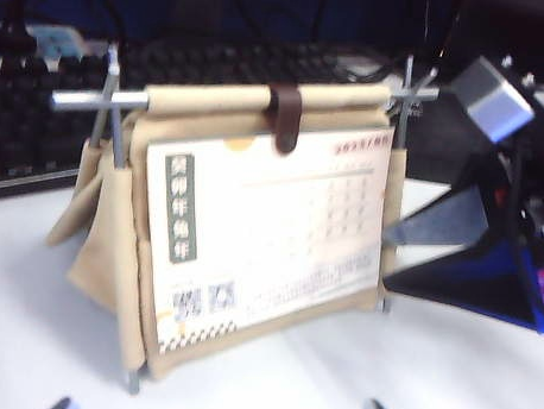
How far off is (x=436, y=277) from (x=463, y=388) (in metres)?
0.096

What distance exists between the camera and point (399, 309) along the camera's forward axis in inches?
15.86

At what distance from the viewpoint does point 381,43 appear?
843 millimetres

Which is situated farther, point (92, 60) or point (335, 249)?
point (92, 60)

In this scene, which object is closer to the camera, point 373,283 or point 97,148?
point 97,148

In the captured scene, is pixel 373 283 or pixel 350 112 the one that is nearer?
pixel 350 112

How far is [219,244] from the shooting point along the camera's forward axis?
29.7 cm

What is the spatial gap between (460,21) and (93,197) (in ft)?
1.987

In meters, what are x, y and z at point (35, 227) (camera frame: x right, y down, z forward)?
(-0.162, 0.016, 0.371)

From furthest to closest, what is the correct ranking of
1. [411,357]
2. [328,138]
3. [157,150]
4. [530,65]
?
[530,65], [411,357], [328,138], [157,150]

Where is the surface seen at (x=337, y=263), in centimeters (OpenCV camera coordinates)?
(4.3, 3.8, 35.2)

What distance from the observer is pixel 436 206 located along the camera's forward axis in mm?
353

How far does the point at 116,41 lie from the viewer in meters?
0.581

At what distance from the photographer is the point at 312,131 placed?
0.315 m

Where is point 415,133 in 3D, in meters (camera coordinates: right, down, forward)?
(0.171, -0.085, 0.644)

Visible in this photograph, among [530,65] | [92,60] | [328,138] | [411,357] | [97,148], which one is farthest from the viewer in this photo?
[530,65]

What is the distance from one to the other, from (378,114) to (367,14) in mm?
496

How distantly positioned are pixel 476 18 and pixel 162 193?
2.034 feet

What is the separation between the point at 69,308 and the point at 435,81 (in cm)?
63.2

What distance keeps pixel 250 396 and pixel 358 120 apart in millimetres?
178

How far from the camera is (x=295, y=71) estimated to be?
0.580m

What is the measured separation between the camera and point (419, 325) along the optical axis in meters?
0.395

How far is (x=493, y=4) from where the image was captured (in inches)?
28.35
